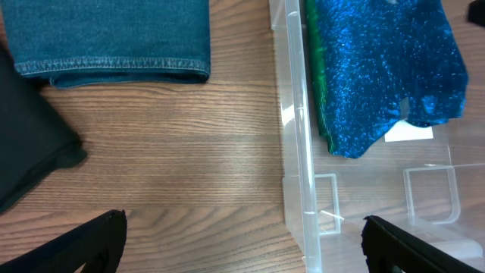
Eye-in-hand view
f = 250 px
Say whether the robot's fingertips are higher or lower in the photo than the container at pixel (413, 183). lower
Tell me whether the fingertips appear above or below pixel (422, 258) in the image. above
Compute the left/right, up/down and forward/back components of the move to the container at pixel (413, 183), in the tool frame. right: 9.3 inches, down: 5.2 inches, forward: 8.1 inches
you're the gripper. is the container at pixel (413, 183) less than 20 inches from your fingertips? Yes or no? yes
